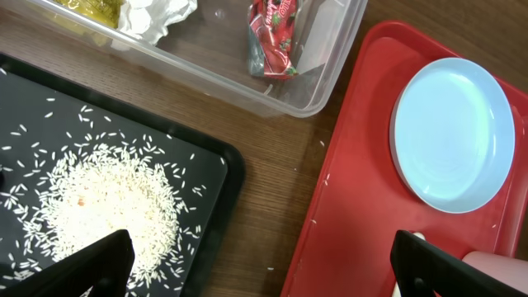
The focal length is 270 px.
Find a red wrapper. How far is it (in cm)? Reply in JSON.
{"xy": [272, 12], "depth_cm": 24.8}
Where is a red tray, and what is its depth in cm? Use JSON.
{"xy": [364, 206], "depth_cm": 30.3}
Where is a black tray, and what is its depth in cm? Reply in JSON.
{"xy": [34, 85], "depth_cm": 22.0}
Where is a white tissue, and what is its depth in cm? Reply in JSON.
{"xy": [147, 16], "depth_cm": 21.2}
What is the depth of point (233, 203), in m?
0.263
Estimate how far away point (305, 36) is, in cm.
27.8
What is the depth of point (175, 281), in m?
0.248
